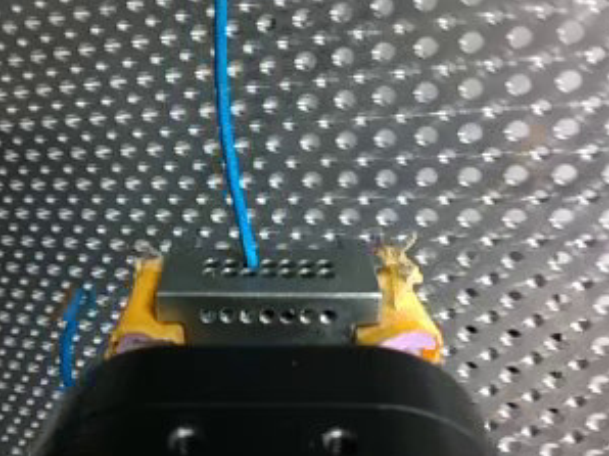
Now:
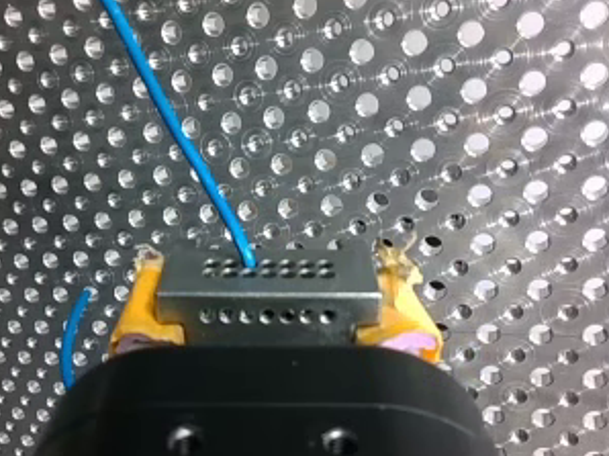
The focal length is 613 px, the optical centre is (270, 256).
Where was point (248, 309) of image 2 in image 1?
moved
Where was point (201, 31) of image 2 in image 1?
[414, 220]
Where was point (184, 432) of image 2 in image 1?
on the gripper
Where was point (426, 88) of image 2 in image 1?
out of view
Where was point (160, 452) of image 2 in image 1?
on the gripper
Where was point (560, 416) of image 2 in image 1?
out of view
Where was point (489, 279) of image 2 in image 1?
out of view
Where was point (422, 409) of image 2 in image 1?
on the gripper
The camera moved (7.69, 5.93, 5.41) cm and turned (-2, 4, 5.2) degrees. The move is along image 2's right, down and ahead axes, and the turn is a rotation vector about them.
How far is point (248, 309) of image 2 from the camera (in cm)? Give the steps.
Match in image 1: it moved, so can't triangulate
Estimated depth ≈ 11.8 cm
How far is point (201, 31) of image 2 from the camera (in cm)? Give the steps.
Match in image 1: (414, 220)
Lens distortion: small
Without the rotation = (414, 220) rotated by (2, -4, -5.2) degrees = (365, 188)
Disparity in x = 365 - 201 = 164 px
Pixels from centre = 365 - 270 = 95 px
Depth = (focal length · move right - pixels from centre · move ahead) / disparity = (613 · 7.69 - 95 · 5.41) / 164 = (4713.97 - 513.95) / 164 = 4200.02 / 164 = 25.6 cm
